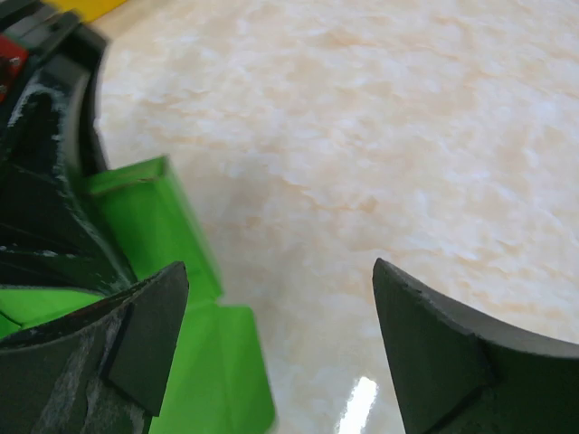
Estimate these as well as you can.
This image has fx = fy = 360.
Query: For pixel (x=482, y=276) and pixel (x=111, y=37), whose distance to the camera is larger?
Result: Pixel (x=111, y=37)
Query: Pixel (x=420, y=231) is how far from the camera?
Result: 0.336 m
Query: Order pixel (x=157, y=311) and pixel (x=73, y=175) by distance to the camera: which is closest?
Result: Pixel (x=157, y=311)
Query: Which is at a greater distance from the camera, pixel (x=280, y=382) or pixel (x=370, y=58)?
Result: Pixel (x=370, y=58)
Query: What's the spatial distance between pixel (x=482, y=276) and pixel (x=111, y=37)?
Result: 0.466 m
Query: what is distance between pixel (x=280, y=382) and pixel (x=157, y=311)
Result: 0.205 m
